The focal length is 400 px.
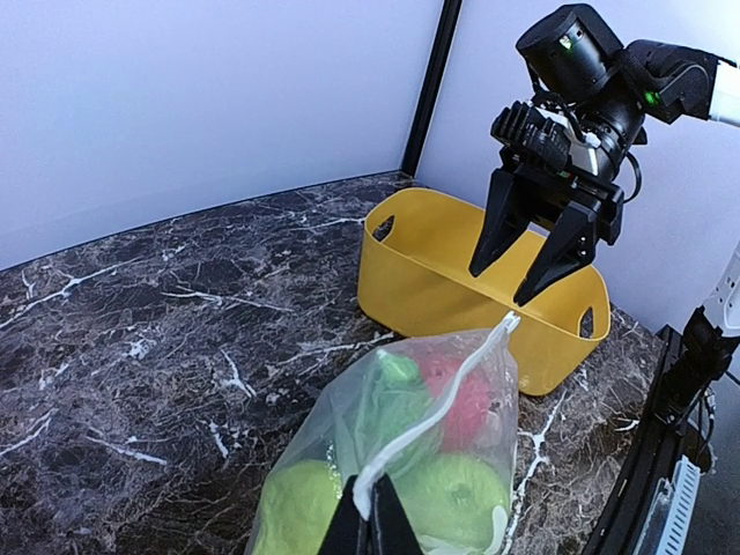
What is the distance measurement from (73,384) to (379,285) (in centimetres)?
35.3

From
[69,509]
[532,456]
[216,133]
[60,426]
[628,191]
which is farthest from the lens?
[628,191]

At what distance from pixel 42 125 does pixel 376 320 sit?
0.53m

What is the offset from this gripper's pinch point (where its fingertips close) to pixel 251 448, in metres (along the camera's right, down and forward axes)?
(-0.100, 0.098, 0.234)

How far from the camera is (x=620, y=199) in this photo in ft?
0.72

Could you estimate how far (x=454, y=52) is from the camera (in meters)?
0.83

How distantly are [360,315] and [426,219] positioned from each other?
0.19 m

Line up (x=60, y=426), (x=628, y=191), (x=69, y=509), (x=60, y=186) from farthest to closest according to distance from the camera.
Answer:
(x=628, y=191) > (x=60, y=186) > (x=60, y=426) > (x=69, y=509)

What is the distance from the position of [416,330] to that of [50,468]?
1.348 feet

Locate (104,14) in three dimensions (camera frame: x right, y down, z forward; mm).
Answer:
(-337, -349, 365)

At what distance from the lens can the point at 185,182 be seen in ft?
2.00

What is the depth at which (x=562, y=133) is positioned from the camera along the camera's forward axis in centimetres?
19.8

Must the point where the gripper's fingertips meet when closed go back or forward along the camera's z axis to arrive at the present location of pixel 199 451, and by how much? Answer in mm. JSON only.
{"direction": "forward", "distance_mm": 218}

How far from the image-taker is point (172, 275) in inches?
19.08

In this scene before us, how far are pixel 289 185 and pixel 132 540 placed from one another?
677 mm

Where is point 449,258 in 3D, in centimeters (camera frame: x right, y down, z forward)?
(13.7, -3.2, 59.9)

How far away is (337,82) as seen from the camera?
710 mm

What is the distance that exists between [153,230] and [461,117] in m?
0.72

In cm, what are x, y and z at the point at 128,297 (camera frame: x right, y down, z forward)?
(-28.6, 2.3, 43.4)

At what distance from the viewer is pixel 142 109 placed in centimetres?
48.6

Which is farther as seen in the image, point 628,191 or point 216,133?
point 628,191

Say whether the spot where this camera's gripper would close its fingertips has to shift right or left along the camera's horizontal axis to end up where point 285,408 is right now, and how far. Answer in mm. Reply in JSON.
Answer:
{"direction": "left", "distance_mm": 75}

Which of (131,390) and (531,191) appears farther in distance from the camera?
(131,390)

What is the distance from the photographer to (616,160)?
249mm

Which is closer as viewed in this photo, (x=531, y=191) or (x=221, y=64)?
(x=531, y=191)

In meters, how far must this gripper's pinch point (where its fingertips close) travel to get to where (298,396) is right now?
0.30

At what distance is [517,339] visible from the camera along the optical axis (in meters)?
0.39
